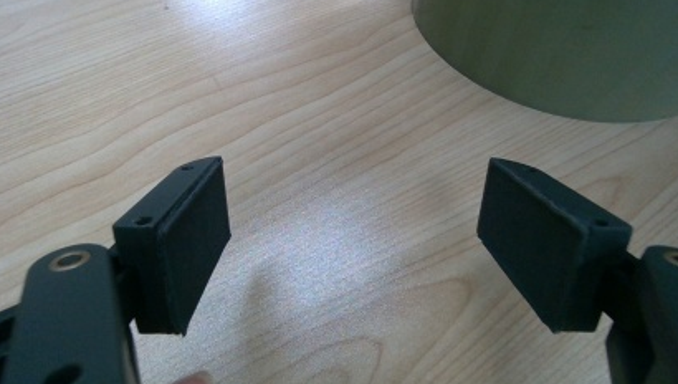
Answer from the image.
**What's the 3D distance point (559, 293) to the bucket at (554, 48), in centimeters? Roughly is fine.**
10 cm

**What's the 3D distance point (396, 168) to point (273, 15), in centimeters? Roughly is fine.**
12 cm

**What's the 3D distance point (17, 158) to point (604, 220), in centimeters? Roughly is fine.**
20 cm

